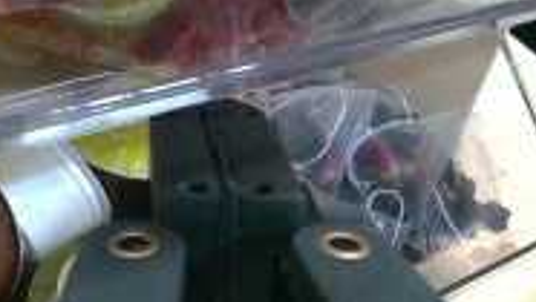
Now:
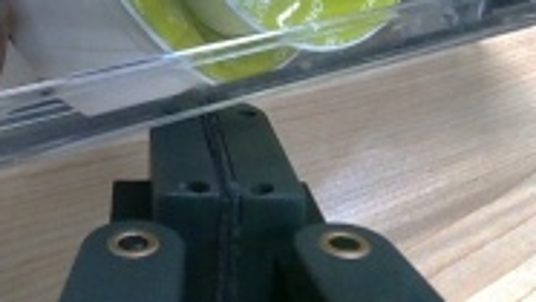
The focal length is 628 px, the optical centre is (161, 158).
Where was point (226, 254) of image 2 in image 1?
moved
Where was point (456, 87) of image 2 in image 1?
hidden
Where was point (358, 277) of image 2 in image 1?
on the gripper
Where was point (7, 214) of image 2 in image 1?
out of view
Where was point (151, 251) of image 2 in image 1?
on the gripper
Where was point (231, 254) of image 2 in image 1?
moved
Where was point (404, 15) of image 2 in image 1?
out of view
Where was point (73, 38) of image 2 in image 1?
out of view
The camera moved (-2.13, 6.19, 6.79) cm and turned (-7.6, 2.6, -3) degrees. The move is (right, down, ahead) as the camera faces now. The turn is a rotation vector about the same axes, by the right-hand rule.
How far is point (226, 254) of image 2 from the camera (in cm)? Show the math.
Match in image 1: it moved, so can't triangulate
Depth ≈ 8.8 cm
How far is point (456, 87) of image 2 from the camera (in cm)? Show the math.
Match in image 1: hidden, so can't triangulate
Depth ≈ 24.5 cm
